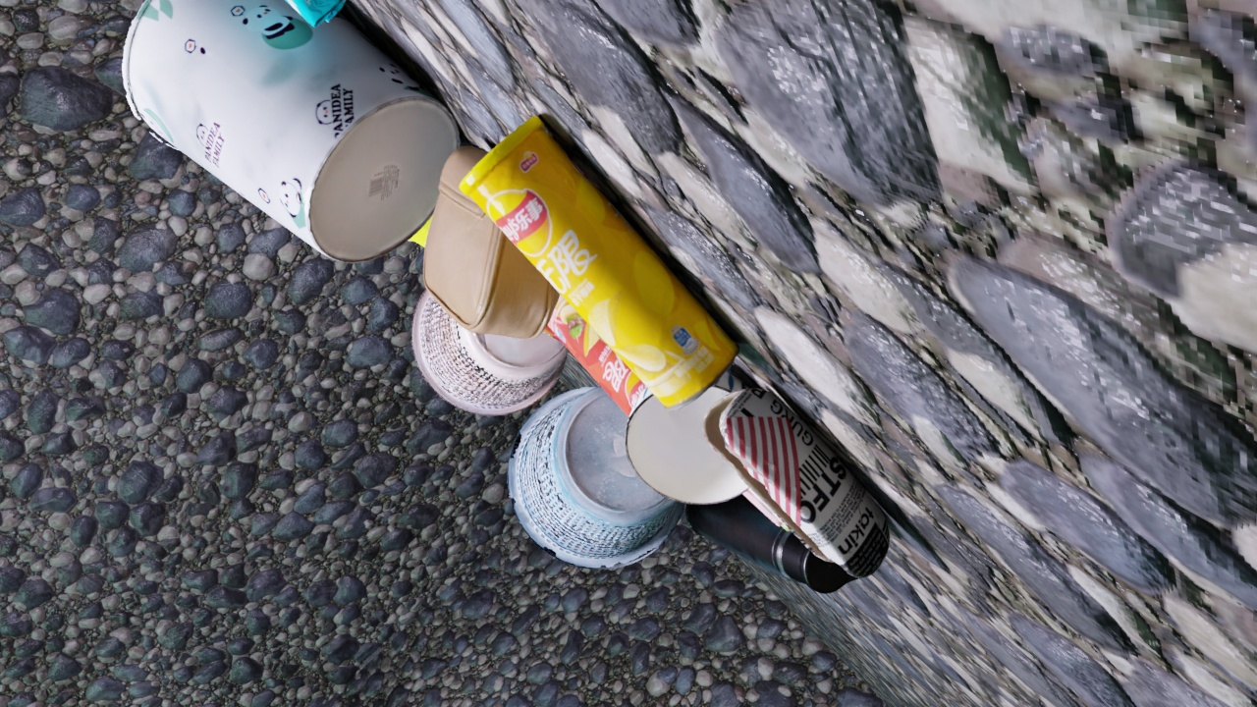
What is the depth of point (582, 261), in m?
0.58
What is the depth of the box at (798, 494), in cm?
67.5
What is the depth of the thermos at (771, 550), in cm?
99.3
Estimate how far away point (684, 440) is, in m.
0.71
